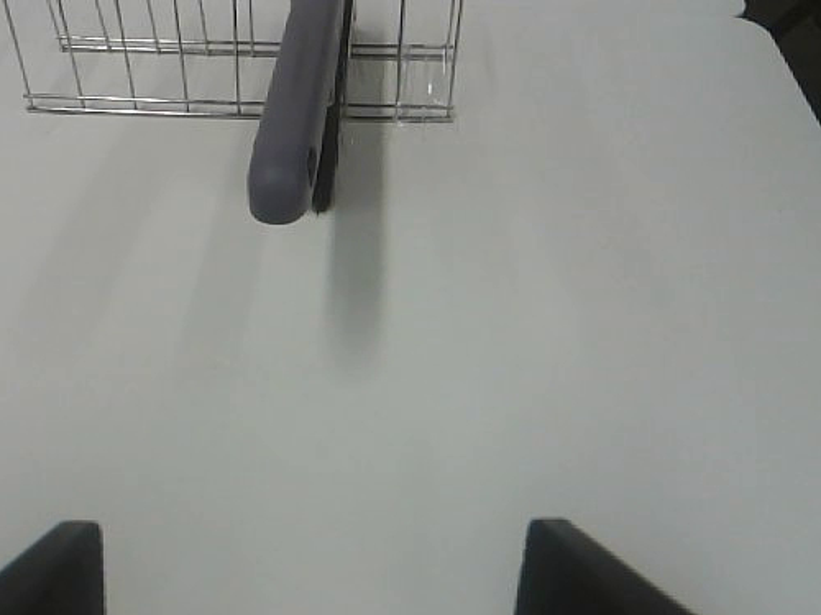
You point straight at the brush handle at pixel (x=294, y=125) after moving 1 mm left and 42 mm up.
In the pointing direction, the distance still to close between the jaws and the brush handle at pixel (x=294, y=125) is 273 mm.
